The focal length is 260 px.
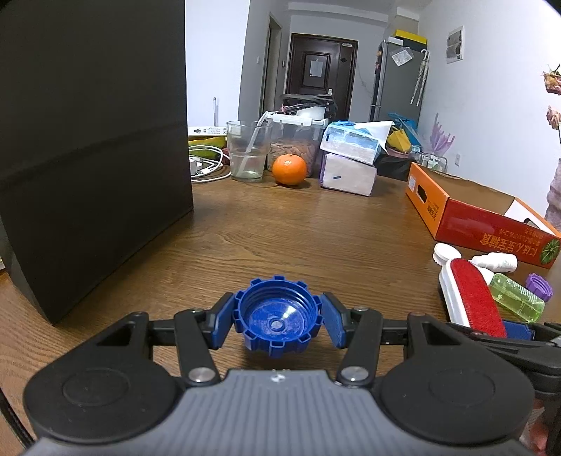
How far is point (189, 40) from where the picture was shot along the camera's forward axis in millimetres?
2113

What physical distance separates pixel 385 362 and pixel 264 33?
11.673 ft

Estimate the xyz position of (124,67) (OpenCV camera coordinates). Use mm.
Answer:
(-143, -153, 174)

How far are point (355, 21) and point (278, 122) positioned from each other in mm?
4590

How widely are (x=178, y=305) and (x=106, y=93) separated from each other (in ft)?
0.644

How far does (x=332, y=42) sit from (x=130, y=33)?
473.6 centimetres

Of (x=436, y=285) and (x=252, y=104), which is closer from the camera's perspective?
(x=436, y=285)

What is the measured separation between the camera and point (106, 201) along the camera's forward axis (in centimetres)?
20.0

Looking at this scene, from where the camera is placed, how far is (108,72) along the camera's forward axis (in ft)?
0.522

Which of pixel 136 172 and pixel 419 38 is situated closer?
pixel 136 172

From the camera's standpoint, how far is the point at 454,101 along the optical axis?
1.615m

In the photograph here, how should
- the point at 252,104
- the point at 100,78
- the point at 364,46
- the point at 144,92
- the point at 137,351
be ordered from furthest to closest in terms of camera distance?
the point at 364,46, the point at 252,104, the point at 144,92, the point at 100,78, the point at 137,351

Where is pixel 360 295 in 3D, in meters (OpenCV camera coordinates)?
(0.077, 0.059, 0.238)

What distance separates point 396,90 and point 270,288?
309.6 cm

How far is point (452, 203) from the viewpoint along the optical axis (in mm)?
314

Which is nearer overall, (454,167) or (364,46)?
(454,167)

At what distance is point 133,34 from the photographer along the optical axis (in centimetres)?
16.6

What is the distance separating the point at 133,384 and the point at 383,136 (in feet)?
1.771

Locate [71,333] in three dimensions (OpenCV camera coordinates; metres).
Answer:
(-0.171, 0.082, 0.153)

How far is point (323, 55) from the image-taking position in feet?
12.271

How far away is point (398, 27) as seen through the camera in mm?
2536

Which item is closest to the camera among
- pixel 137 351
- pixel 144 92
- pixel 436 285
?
pixel 137 351

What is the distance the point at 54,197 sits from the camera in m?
0.143
